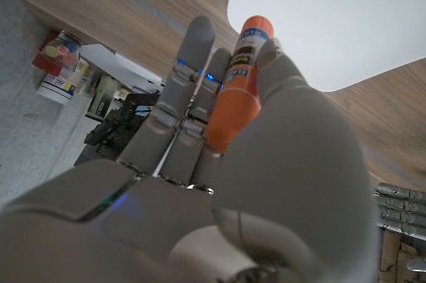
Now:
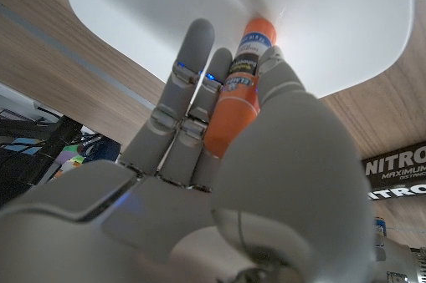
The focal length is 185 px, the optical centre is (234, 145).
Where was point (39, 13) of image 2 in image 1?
[192, 20]
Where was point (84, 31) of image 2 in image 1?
[220, 27]
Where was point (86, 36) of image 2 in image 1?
[220, 30]
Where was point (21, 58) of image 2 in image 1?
[167, 51]
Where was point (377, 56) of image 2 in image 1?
out of view
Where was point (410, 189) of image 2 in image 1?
out of view
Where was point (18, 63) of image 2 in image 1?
[164, 54]
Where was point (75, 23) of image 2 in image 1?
[215, 23]
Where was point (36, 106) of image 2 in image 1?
[161, 82]
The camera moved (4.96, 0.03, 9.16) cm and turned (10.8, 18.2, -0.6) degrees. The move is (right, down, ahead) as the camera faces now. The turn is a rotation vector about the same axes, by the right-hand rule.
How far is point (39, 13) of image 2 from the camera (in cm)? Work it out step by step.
Same point in image 1: (192, 20)
Lens distortion: small, but non-square pixels can throw off triangulation
Depth by eye ~ 20.1 cm
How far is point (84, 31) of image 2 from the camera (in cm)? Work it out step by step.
Same point in image 1: (220, 27)
Lens distortion: small, but non-square pixels can throw off triangulation
Depth by eye ~ 20.5 cm
